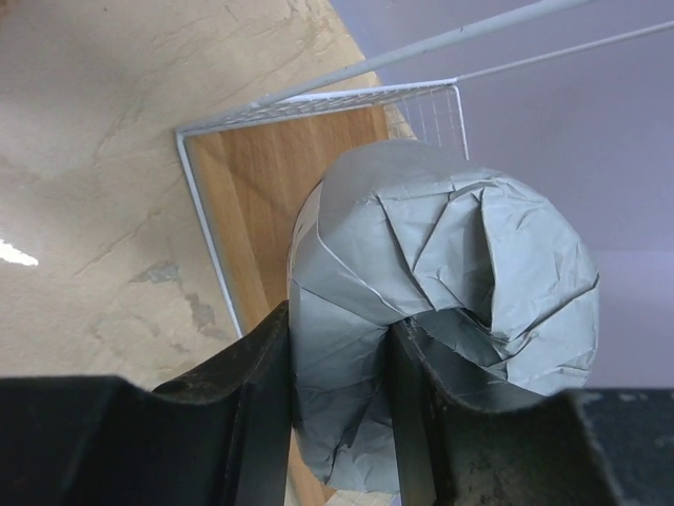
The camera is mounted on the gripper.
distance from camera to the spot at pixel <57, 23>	19.5 centimetres.
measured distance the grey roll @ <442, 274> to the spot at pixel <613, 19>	28.5 centimetres.
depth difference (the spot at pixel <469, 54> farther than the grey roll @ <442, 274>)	22.9 centimetres.
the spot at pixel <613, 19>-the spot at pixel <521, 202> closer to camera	The spot at pixel <521, 202>.
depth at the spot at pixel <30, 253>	19.0 centimetres.
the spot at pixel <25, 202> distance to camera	18.8 centimetres.
